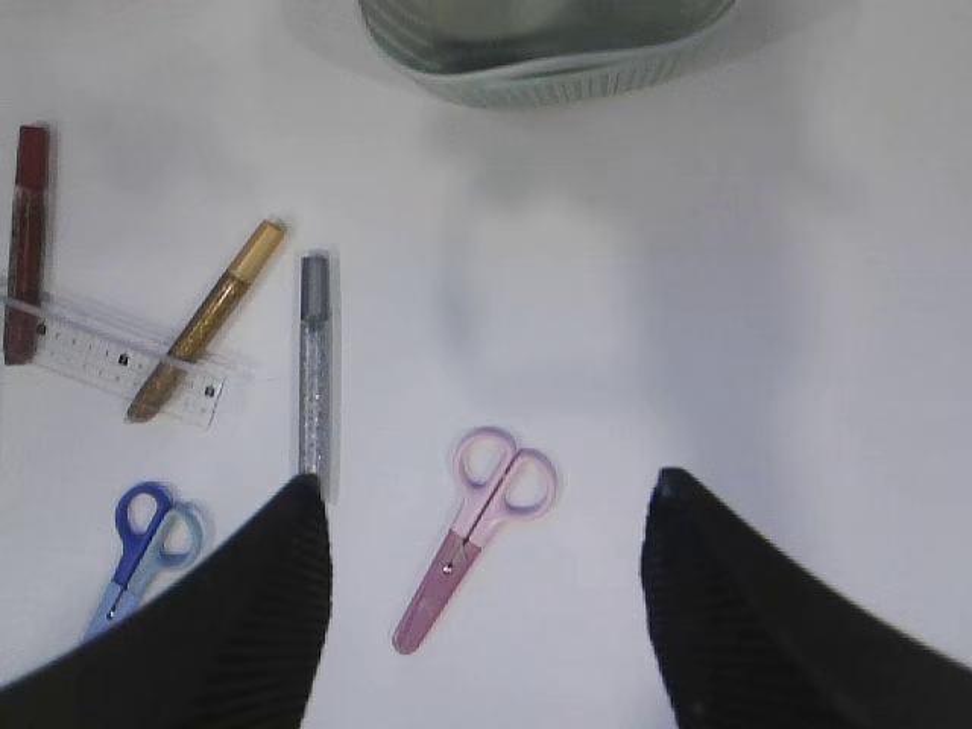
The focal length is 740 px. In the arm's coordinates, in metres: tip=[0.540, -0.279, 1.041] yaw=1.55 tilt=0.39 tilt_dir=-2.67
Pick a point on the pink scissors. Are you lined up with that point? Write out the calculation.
Pink scissors: at (488, 508)
Spot straight below the gripper: (569, 347)
Offset right in the image: about -0.038 m
Offset up in the image: about -0.079 m
Image right, in the arm's axes = (cos(yaw), sin(yaw)) = (cos(1.55), sin(1.55)) = (0.021, 1.000)
Image up, in the arm's axes = (-sin(yaw), cos(yaw)) = (-1.000, 0.021)
Move = offset right * image right + offset up * image up = -0.038 * (0.021, 1.000) + (-0.079) * (-1.000, 0.021) = (0.078, -0.040) m
Target = tip + move = (0.540, -0.279) + (0.078, -0.040) = (0.618, -0.319) m
Length of the move = sqrt(0.078^2 + (-0.040)^2) = 0.088 m
Lined up (within 0.02 m)? 0.088 >= 0.02, so no
